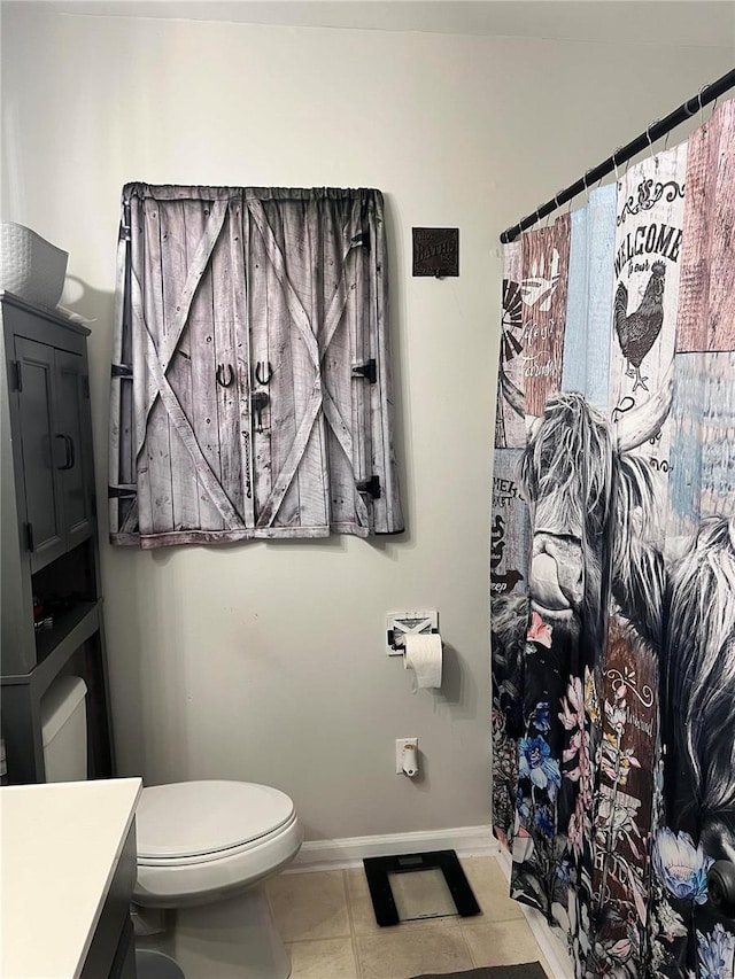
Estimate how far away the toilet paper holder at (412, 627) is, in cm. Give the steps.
Endpoints: (385, 632), (439, 632)
Actual size ≈ 16.6 cm
Size in pixels = 439 − 385 = 54 px
Focal length ≈ 750 px
Distance = focal length × actual size / size in pixels = 750 × 16.6 / 54 = 230.6 cm
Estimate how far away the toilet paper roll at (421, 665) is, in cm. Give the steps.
Endpoints: (426, 633), (426, 690)
Actual size ≈ 17.0 cm
Size in pixels = 690 − 633 = 57 px
Distance = focal length × actual size / size in pixels = 750 × 17.0 / 57 = 223.7 cm
